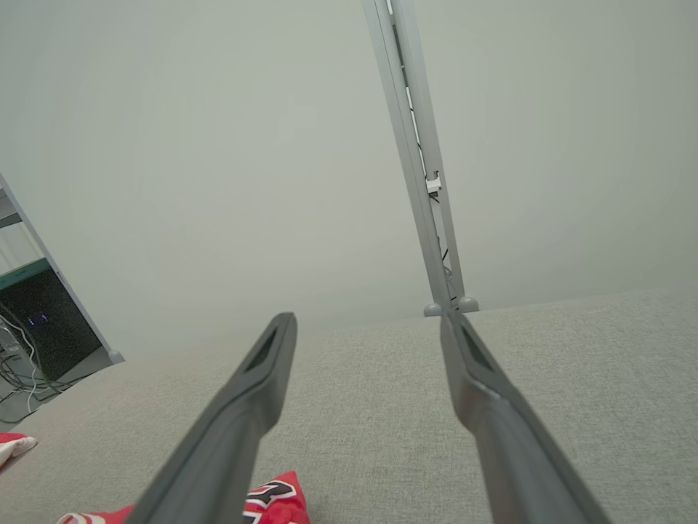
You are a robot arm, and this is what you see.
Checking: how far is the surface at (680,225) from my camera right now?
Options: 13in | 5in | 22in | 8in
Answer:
22in
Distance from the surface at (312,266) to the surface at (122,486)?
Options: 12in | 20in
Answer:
20in
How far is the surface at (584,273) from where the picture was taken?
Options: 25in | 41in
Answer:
25in
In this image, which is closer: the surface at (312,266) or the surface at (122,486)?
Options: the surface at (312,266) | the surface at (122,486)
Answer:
the surface at (122,486)
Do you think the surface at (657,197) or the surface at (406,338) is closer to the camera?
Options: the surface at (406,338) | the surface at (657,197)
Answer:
the surface at (406,338)
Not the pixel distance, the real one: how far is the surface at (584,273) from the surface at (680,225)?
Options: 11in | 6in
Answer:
6in
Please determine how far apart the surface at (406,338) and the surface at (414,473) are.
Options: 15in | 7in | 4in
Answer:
7in
